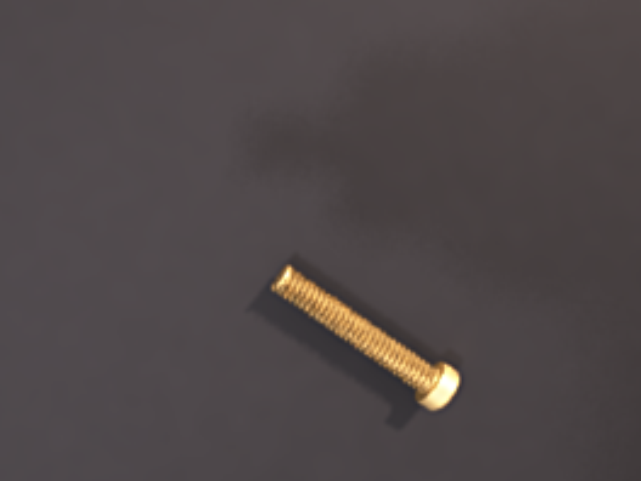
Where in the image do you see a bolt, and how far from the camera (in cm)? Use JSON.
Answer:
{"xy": [370, 338], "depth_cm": 26.9}

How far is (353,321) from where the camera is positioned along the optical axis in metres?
0.27

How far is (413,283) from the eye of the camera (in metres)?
0.28

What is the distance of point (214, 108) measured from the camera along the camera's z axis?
26.2cm

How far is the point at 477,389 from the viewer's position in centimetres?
28.5

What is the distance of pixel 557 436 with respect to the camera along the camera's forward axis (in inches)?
11.45

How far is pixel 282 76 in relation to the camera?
0.26 metres

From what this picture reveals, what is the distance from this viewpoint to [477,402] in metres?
0.29

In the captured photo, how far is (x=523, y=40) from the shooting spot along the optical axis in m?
0.27
